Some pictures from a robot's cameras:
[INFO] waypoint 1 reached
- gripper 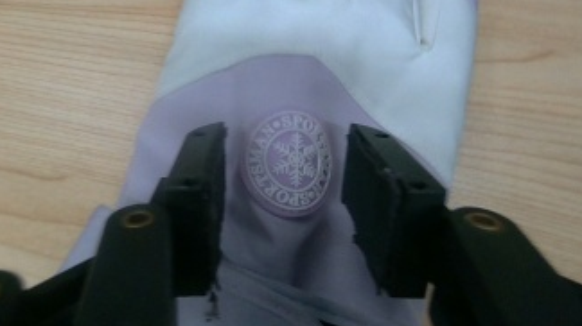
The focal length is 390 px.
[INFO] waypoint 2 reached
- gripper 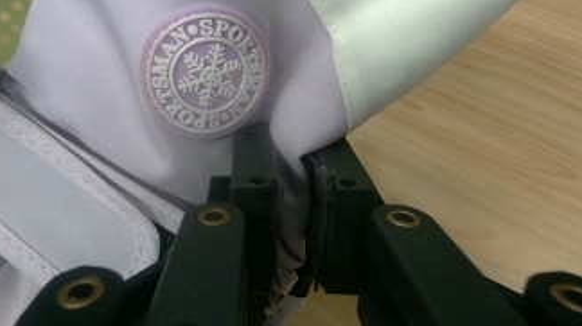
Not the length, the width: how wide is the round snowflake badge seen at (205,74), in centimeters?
I'd put it at 2.8 cm.

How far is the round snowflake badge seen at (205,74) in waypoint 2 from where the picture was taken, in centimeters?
Looks like 9.1 cm.

